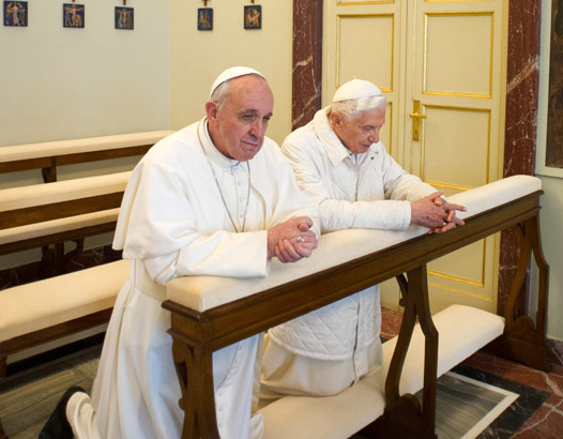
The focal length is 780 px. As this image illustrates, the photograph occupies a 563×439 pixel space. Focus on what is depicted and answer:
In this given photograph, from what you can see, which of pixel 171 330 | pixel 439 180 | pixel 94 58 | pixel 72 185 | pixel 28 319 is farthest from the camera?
pixel 94 58

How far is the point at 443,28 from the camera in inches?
190

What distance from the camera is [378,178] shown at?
152 inches

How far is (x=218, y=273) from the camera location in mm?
2578

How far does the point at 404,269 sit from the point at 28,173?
360 centimetres

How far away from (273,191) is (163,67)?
3.80m

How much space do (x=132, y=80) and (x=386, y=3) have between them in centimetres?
236

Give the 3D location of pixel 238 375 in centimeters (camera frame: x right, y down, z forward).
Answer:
(-16, 57, 286)

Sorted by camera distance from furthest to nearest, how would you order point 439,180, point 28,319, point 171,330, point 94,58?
point 94,58 → point 439,180 → point 28,319 → point 171,330

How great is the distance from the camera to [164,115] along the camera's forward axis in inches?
265

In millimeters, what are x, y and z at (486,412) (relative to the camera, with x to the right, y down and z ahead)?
(1047, 987, 4011)

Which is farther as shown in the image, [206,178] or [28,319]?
[28,319]

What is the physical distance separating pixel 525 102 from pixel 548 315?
1.26 metres

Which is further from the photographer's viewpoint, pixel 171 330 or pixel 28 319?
pixel 28 319

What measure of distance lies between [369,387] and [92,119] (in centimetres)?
364

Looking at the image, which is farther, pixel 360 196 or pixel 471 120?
pixel 471 120

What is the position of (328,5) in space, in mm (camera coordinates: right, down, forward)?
(320, -1468, 5430)

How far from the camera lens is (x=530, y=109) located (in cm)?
443

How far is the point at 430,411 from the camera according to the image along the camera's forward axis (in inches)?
136

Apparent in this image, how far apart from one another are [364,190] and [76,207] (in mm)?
1560

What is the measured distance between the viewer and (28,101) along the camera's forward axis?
19.2 feet

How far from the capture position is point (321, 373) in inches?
137

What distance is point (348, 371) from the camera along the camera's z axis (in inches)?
139
